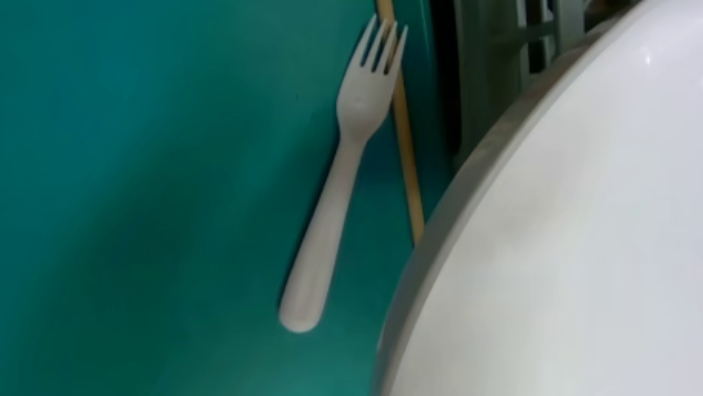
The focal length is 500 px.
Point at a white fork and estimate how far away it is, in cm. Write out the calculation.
Location: (369, 83)
Endpoints: (300, 331), (386, 20)
Span in pixels = sqrt((386 - 300)^2 + (331 - 20)^2) = 323 px
Real span: about 16.1 cm
Distance = focal length * real span / span in pixels = 500 * 16.1 / 323 = 24.9 cm
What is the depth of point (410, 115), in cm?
25.1
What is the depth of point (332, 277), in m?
0.263
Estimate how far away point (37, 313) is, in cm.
23.7
